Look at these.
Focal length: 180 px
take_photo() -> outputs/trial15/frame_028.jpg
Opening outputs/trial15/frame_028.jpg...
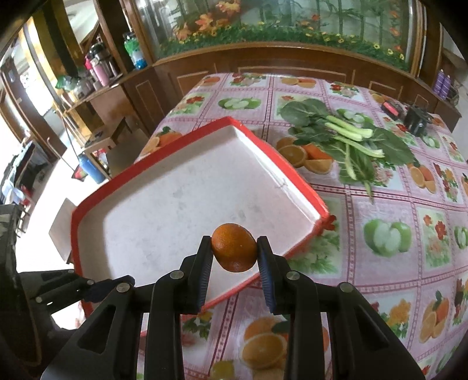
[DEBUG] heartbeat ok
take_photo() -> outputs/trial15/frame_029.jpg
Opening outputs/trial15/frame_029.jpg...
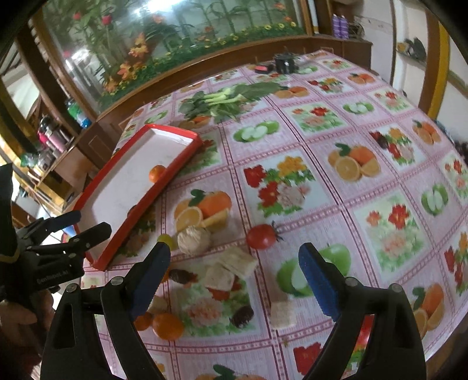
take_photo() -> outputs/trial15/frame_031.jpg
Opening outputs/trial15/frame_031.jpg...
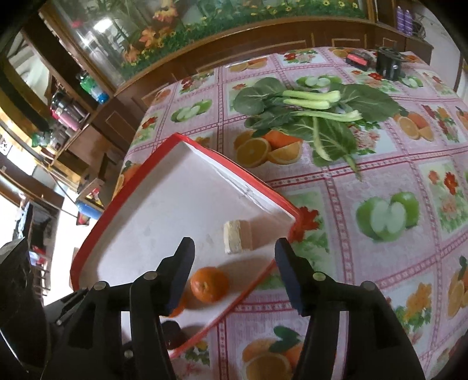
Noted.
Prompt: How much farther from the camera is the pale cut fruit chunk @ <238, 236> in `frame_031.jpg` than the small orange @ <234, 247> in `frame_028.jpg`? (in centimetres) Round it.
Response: 4

